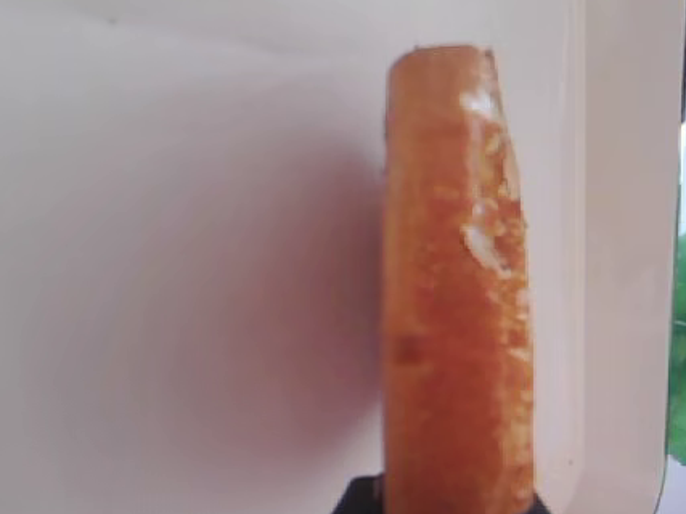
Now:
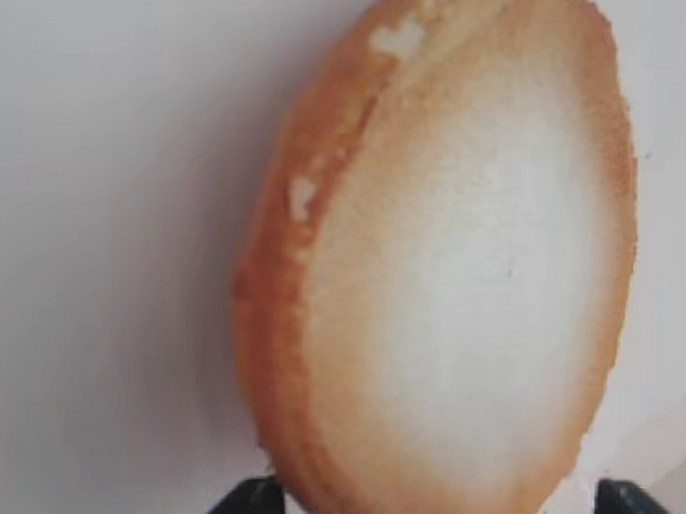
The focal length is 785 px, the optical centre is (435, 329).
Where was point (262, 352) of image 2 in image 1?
moved
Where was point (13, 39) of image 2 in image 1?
out of view
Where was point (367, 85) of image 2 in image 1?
moved
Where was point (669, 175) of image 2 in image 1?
hidden
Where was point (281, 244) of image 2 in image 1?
moved
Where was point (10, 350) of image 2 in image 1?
out of view
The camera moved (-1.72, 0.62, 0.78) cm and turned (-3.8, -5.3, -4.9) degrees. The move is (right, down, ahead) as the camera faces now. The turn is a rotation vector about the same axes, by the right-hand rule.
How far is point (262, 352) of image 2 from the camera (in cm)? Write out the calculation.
Match in image 1: it moved, so can't triangulate
Estimated depth: about 10.2 cm
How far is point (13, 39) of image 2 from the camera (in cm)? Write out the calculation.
Match in image 1: out of view, so can't triangulate
Estimated depth: about 9.3 cm
